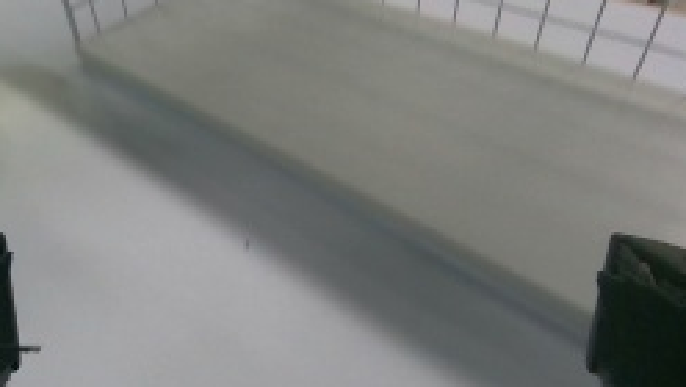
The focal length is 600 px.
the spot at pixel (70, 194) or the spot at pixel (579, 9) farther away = spot at pixel (579, 9)
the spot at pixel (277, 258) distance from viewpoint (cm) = 26.0
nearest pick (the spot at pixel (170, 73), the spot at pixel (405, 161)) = spot at pixel (405, 161)
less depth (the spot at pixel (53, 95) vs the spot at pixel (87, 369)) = spot at pixel (87, 369)
